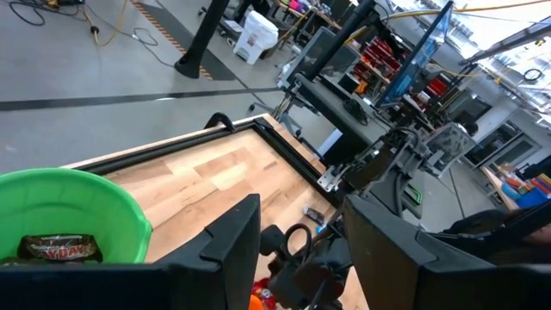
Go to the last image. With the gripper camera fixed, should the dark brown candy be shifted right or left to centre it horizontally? Right
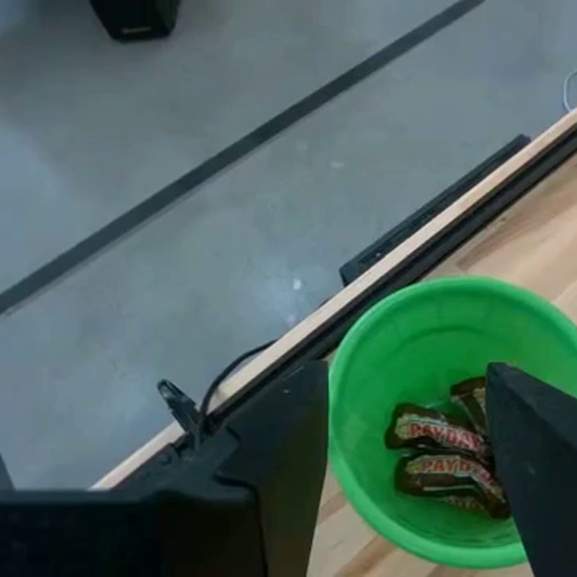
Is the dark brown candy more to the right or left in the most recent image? Right
